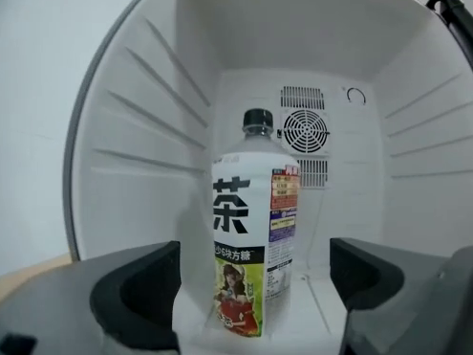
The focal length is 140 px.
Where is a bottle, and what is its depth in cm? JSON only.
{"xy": [248, 237], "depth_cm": 9.9}
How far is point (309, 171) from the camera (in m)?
0.246
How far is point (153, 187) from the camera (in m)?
0.125
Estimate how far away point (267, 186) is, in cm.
10.0
